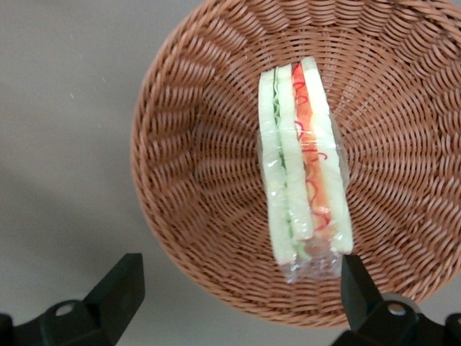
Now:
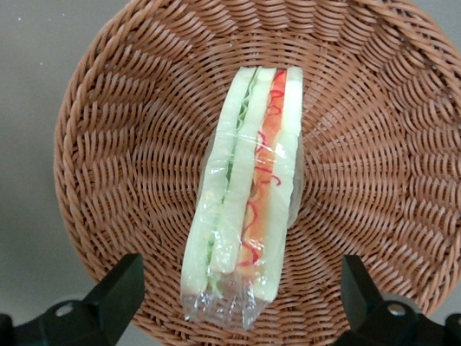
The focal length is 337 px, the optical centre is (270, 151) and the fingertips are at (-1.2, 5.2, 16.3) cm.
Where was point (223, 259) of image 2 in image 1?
[303, 229]
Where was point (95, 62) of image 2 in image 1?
[147, 109]
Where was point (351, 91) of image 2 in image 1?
[361, 61]
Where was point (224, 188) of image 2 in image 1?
[283, 175]
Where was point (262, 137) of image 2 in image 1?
[299, 125]
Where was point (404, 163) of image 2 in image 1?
[427, 106]
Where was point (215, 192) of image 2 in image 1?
[277, 180]
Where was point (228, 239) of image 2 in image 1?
[301, 213]
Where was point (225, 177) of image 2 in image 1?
[281, 166]
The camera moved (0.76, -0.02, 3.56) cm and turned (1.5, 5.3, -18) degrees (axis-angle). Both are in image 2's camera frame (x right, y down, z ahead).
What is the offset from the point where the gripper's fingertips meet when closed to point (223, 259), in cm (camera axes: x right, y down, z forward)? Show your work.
Match in image 1: (303, 229)
Lens distortion: small
Corrected for the turn = (303, 229) rotated by (-1.5, -5.3, 18) degrees = (245, 240)
Disparity in x = 245 - 223 = 22 px
Pixels from centre = 245 - 270 = -25 px
Depth = (focal length * move right - pixels from centre * move ahead) / disparity = (337 * 0.76 - (-25) * 3.56) / 22 = (256.12 - (-89)) / 22 = 345.12 / 22 = 15.7 cm
Right of the camera = (x - centre x) * depth / focal length = (223 - 270) * 15.7 / 337 = -2.2 cm
Down from the camera = (y - centre y) * depth / focal length = (259 - 151) * 15.7 / 337 = 5.0 cm
Offset = (right, down, depth) - fingertips = (-2.2, 5.0, 15.7) - (-1.2, 5.2, 16.3) = (-1.0, -0.2, -0.6) cm
Between the fingers? yes
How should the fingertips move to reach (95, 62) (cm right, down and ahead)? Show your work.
Match in image 1: (147, 109)
Lens distortion: small
Corrected for the turn = (147, 109) rotated by (-1.5, -5.3, 18) degrees = (130, 74)
Disparity in x = 130 - 95 = 35 px
Pixels from centre = 130 - 270 = -140 px
Depth = (focal length * move right - pixels from centre * move ahead) / disparity = (337 * 0.76 - (-140) * 3.56) / 35 = (256.12 - (-498.4)) / 35 = 754.52 / 35 = 21.6 cm
Right of the camera = (x - centre x) * depth / focal length = (95 - 270) * 21.6 / 337 = -11.2 cm
Down from the camera = (y - centre y) * depth / focal length = (62 - 151) * 21.6 / 337 = -5.7 cm
Offset = (right, down, depth) - fingertips = (-11.2, -5.7, 21.6) - (-1.2, 5.2, 16.3) = (-10.0, -10.9, 5.3) cm
Between the fingers? no
